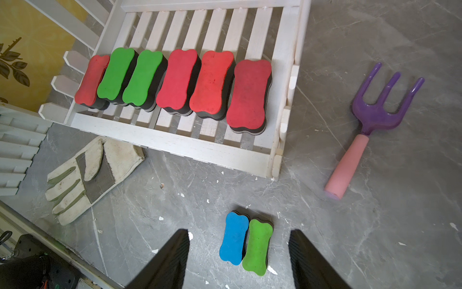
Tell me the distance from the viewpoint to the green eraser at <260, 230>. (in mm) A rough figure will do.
From the lens, the green eraser at <260, 230> is about 255 millimetres away.
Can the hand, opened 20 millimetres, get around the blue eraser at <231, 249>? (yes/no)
no
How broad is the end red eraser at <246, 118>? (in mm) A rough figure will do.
The width across the end red eraser at <246, 118> works out to 34 millimetres.
